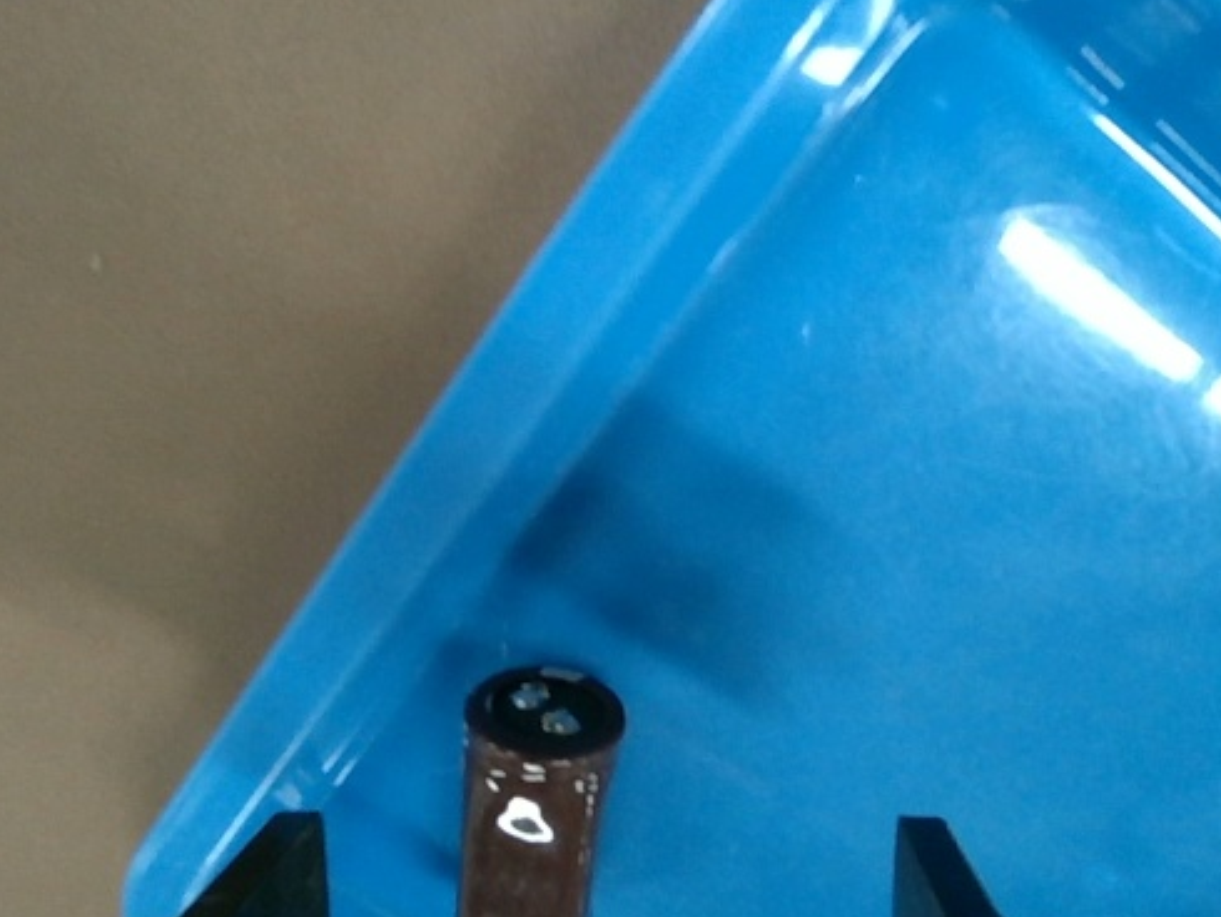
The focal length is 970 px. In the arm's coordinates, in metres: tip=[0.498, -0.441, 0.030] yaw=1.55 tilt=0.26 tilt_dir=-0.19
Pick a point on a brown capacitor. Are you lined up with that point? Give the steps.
Brown capacitor: at (532, 853)
Where the gripper would land: (626, 755)
Error right in the picture ≈ -0.014 m
Error up in the picture ≈ -0.001 m
Picture right, in the arm's axes = (cos(yaw), sin(yaw)) = (cos(1.55), sin(1.55)) = (0.021, 1.000)
Picture up, in the arm's axes = (-sin(yaw), cos(yaw)) = (-1.000, 0.021)
Move = error right × picture right + error up × picture up = -0.014 × (0.021, 1.000) + (-0.001) × (-1.000, 0.021) = (0.001, -0.014) m
New position = tip + move = (0.498, -0.441) + (0.001, -0.014) = (0.499, -0.455) m
Length of the move = √(0.001² + (-0.014)²) = 0.014 m
Lined up (within 0.02 m)? 0.014 < 0.02, so yes
